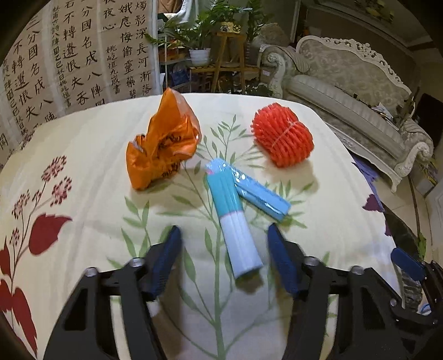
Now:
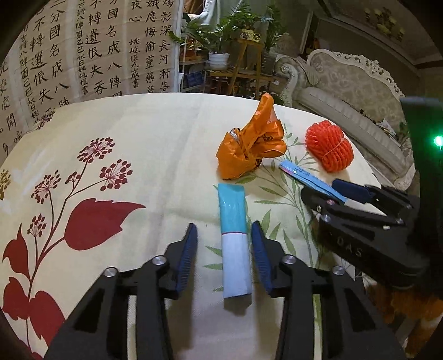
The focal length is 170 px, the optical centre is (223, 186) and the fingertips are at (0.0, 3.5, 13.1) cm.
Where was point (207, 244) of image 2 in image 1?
[108, 257]
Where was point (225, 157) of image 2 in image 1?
[129, 167]
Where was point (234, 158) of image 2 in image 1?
[133, 168]
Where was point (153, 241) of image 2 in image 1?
[74, 250]
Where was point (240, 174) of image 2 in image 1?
[146, 183]
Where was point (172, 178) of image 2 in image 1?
[96, 192]
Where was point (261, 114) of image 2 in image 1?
[158, 114]
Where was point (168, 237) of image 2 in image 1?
[83, 247]
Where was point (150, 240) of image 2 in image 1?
[72, 249]
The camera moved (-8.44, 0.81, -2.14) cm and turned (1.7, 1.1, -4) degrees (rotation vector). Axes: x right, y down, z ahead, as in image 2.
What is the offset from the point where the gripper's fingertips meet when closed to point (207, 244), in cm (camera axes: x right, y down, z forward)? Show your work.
Same point in image 1: (108, 257)
Lens distortion: too large to triangulate
Depth ≈ 12.0 cm
Right of the camera ≈ -1.2 cm
Down from the camera ≈ 4.3 cm
From the fingertips = (right, down, depth) − fingertips = (-1.2, 4.3, 12.0) − (0.0, 3.5, 13.1) = (-1.2, 0.8, -1.1) cm
Between the fingers? yes
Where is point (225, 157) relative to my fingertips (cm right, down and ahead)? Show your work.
Same point in image 1: (129, 167)
Lens distortion: too large to triangulate
Depth ≈ 15.1 cm
Right of the camera = (x − centre x) × depth / focal length = (225 − 223) × 15.1 / 170 = 0.2 cm
Down from the camera = (y − centre y) × depth / focal length = (157 − 186) × 15.1 / 170 = -2.6 cm
From the fingertips = (right, down, depth) − fingertips = (0.2, -2.6, 15.1) − (0.0, 3.5, 13.1) = (0.2, -6.1, 2.0) cm
Between the fingers? no
